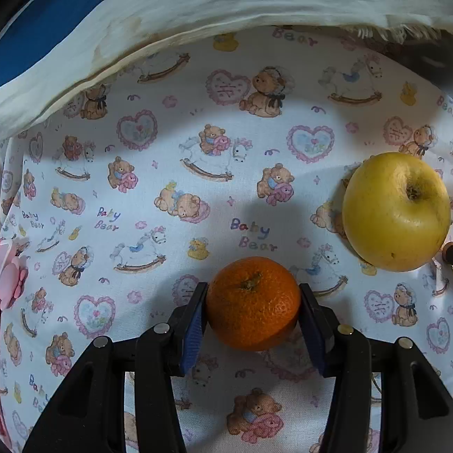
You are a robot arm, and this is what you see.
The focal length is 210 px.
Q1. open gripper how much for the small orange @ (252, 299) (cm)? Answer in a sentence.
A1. The small orange @ (252, 299) is roughly 4.4 centimetres across.

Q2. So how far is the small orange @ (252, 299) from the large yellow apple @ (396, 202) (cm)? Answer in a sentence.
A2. The actual distance between the small orange @ (252, 299) and the large yellow apple @ (396, 202) is close to 9.5 centimetres.

